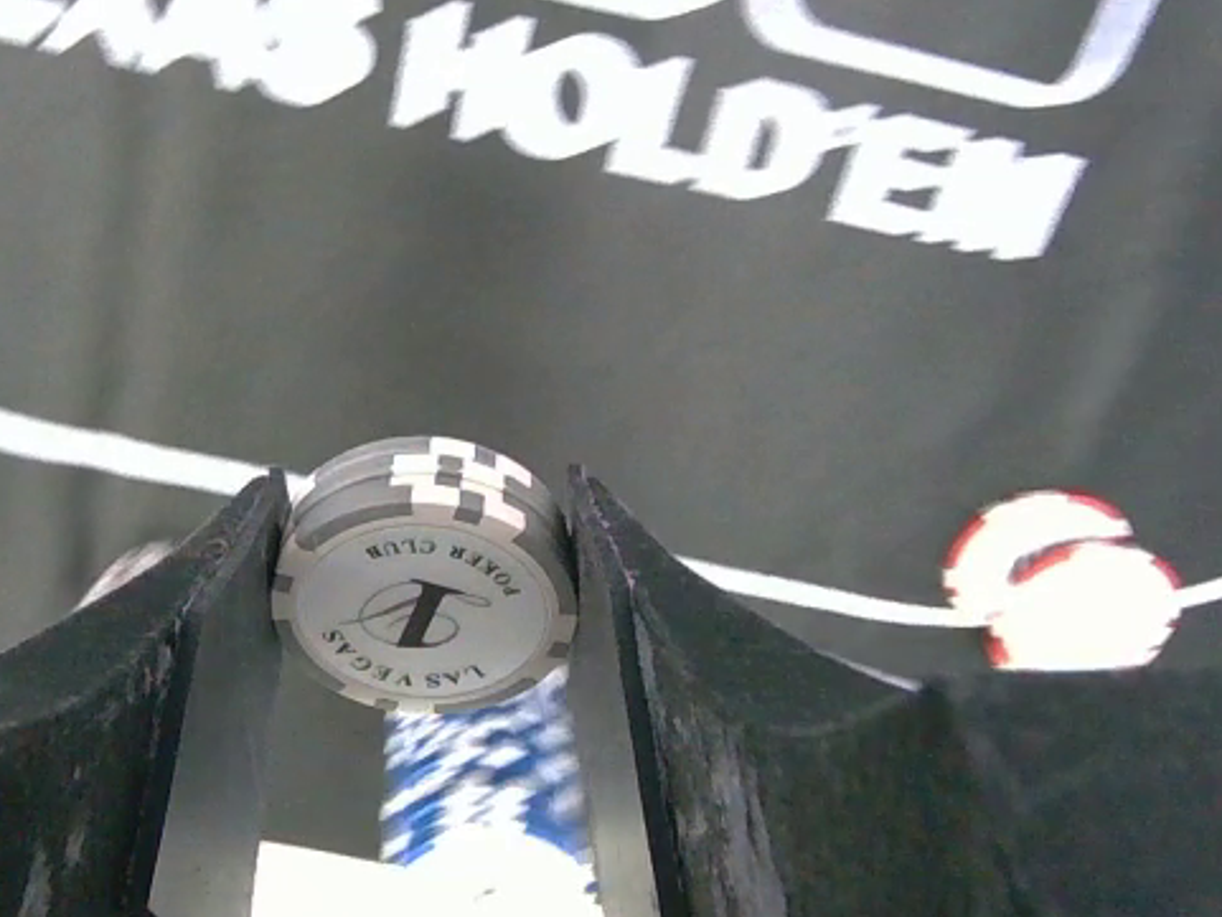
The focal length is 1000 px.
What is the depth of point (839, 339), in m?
0.223
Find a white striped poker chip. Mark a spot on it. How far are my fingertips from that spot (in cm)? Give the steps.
Where the fingertips would meet: at (430, 500), depth ≈ 14.9 cm
White striped poker chip: at (423, 580), depth ≈ 12.5 cm
Forward = object depth - fingertip depth = 12.5 - 14.9 = -2.4 cm
Right of the fingertips ≈ 0.0 cm
Down from the fingertips ≈ 0.7 cm
Distance = sqrt(forward^2 + right^2 + down^2) = sqrt((-2.4)^2 + 0.0^2 + 0.7^2) = 2.5 cm
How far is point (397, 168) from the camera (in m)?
0.210
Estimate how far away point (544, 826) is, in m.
0.202
